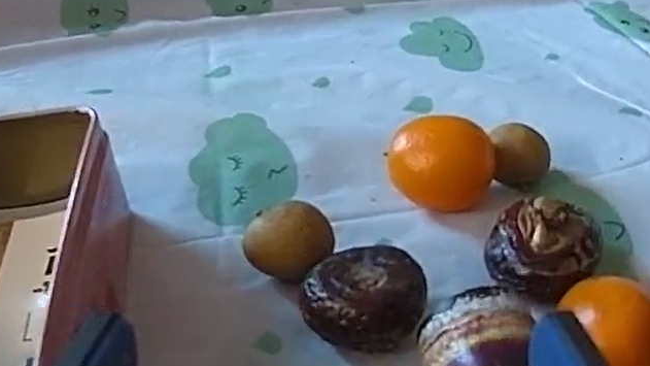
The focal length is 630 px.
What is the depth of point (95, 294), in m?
0.172
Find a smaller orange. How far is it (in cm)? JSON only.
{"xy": [619, 317], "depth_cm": 15.3}
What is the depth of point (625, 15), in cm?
36.7
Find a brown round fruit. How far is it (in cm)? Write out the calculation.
Pixel: (287, 238)
Edges: (256, 268), (319, 211)
Apparent size = √((319 - 256)² + (268 - 211)²) = 85 px
True size ≈ 2.7 cm
Distance from the camera = focal length × true size / apparent size = 630 × 2.7 / 85 = 20.0 cm
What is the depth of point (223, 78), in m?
0.313
